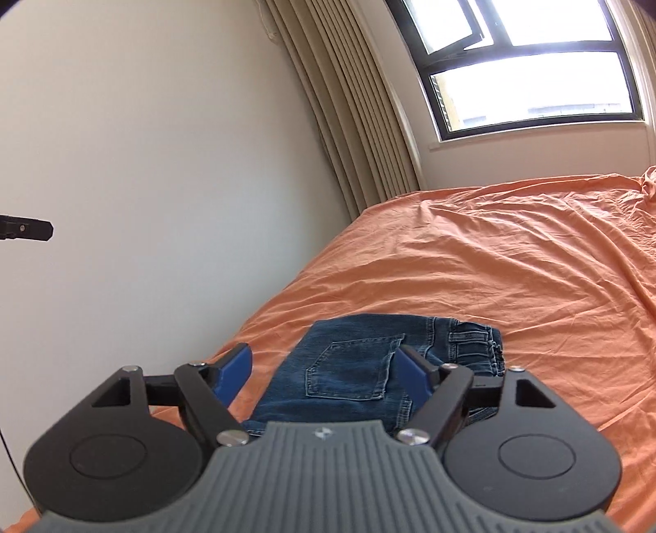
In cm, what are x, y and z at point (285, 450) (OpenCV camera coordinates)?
(-0.8, 3.4, 5.2)

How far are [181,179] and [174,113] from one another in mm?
284

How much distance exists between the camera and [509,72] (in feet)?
4.05

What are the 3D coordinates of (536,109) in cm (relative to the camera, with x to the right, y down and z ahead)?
(123.1, -96.9, 126.8)

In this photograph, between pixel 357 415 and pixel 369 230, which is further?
pixel 369 230

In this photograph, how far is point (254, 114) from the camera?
1337 millimetres

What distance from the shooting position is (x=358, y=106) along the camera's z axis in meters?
1.51

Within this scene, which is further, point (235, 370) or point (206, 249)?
point (206, 249)

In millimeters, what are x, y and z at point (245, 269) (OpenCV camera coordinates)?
(-348, -28, 1305)

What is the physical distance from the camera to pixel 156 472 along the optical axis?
1.64 inches

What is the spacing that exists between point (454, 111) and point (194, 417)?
1980 millimetres

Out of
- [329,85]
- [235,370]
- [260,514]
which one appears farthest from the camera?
[329,85]

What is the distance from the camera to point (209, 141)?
1.14 meters

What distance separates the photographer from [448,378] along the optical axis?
8.3 centimetres

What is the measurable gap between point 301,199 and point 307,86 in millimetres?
713

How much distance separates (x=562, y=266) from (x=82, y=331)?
4.151 ft

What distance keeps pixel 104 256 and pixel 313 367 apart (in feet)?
2.63

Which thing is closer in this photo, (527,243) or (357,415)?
(357,415)

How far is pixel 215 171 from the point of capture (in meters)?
1.18

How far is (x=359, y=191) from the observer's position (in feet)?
5.87

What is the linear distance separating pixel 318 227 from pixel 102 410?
1.68m

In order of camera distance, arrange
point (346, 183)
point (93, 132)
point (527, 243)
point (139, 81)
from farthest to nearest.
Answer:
point (346, 183) > point (139, 81) > point (93, 132) > point (527, 243)

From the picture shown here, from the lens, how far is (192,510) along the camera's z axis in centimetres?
3.4
